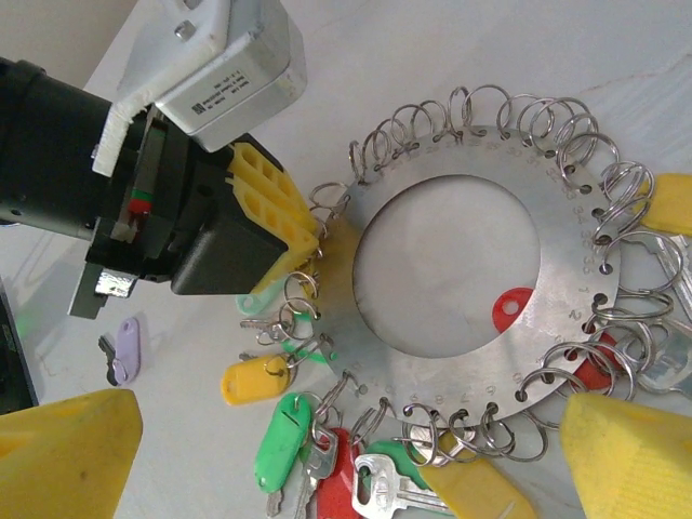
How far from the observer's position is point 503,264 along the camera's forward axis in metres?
0.18

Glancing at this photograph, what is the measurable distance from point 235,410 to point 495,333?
0.472 ft

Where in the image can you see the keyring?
(433, 373)

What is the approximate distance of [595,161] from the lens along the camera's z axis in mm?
171

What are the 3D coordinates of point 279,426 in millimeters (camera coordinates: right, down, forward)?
(-31, 80, 204)

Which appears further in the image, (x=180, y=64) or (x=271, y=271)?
(x=271, y=271)

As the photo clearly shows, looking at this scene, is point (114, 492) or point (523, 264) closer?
point (114, 492)

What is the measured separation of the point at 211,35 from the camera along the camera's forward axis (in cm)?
10.9

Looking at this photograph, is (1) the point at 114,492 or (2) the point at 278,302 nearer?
(1) the point at 114,492

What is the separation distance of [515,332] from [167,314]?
8.87 inches

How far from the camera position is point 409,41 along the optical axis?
249 millimetres

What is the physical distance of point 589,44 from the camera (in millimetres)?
188

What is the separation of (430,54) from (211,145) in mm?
156

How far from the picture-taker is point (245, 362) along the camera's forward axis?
232 millimetres

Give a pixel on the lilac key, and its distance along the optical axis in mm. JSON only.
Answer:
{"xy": [127, 351], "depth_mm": 297}

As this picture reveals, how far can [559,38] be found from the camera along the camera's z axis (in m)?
0.20

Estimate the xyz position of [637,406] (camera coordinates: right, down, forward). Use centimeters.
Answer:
(5.8, 2.9, 8.3)

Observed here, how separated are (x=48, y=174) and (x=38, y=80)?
36 mm

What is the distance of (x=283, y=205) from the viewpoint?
0.20 metres
